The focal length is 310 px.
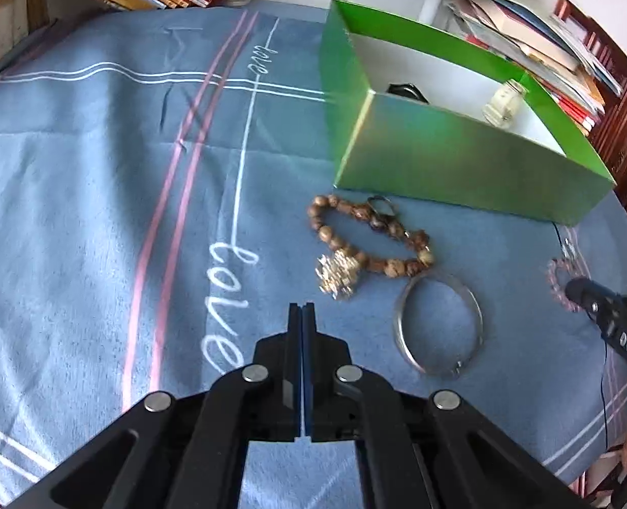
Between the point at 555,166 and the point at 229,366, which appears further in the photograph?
the point at 555,166

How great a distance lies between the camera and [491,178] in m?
0.186

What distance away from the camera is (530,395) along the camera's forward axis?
14.9 cm

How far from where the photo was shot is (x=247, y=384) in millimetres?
77

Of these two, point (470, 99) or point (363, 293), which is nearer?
point (363, 293)

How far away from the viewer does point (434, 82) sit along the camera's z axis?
0.312 metres

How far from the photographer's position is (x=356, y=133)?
0.155m

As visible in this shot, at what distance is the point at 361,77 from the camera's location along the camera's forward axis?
0.147 metres

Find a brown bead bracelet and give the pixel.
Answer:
(369, 235)

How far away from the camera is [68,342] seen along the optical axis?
0.113 meters

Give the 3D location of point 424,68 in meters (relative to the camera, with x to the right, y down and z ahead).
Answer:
(0.131, -0.212, 0.298)

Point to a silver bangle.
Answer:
(441,324)

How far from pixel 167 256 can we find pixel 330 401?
113mm

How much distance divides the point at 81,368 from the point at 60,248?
0.072 metres

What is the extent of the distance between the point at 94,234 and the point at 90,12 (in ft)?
1.504

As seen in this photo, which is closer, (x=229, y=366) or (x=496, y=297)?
(x=229, y=366)

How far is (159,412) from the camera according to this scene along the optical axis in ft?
0.207

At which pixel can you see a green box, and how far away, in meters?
(466, 159), 0.171 meters

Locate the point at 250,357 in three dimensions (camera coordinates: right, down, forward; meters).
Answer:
(-0.028, 0.047, 0.135)

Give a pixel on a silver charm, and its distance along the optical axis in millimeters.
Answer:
(339, 273), 159 millimeters

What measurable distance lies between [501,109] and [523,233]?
0.157 m
